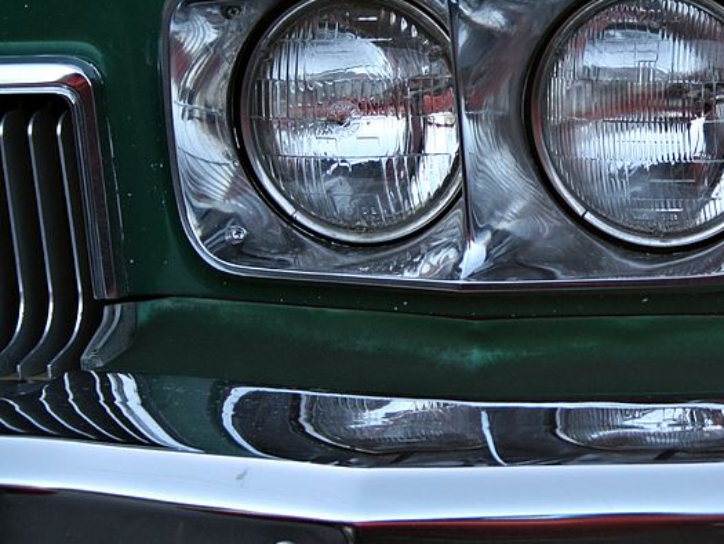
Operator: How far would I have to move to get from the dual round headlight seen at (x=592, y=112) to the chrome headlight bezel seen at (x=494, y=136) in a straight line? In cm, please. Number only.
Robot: 5
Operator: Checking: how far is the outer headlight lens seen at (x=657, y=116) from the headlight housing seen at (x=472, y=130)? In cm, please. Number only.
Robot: 10
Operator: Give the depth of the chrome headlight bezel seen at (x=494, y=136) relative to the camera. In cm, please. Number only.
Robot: 126
